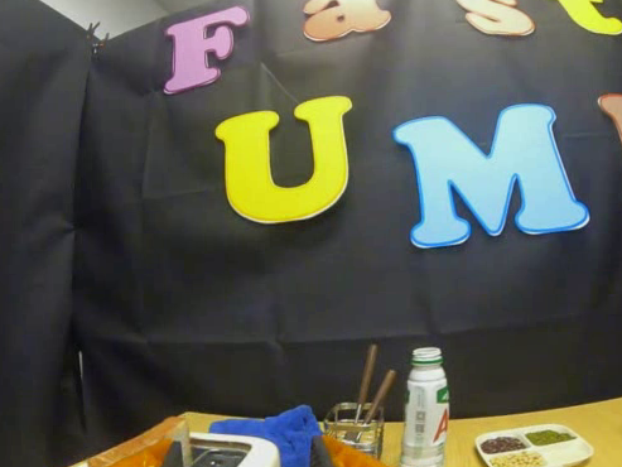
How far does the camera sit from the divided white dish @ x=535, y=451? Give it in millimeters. 432 millimeters
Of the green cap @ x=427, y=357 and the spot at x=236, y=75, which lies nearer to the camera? The green cap @ x=427, y=357
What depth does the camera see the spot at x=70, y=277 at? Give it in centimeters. 95.0 centimeters
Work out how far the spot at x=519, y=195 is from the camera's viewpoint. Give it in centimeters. 70.2 centimeters
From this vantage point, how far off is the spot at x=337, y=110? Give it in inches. 33.4 inches
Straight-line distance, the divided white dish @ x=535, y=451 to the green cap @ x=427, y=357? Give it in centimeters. 24.3 centimeters
